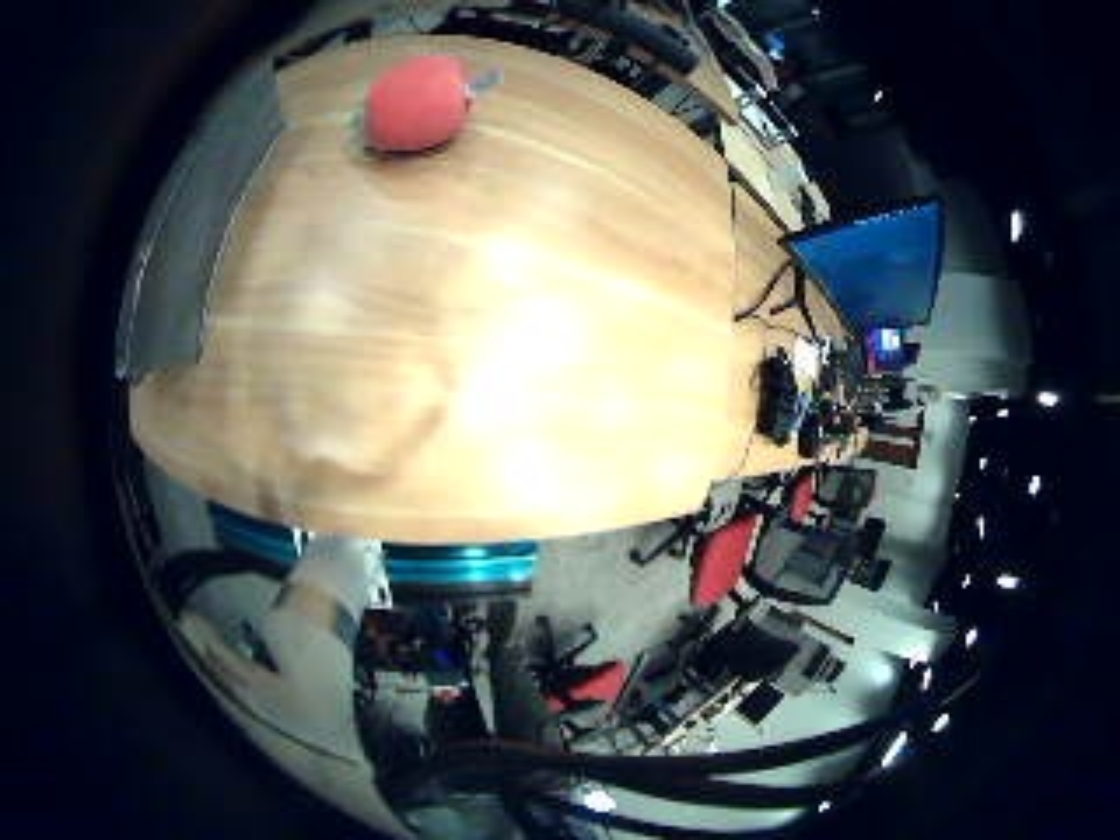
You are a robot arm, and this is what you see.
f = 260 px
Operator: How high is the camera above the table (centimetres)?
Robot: 26.6 cm
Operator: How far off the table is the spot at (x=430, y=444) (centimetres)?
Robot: 0.0 cm
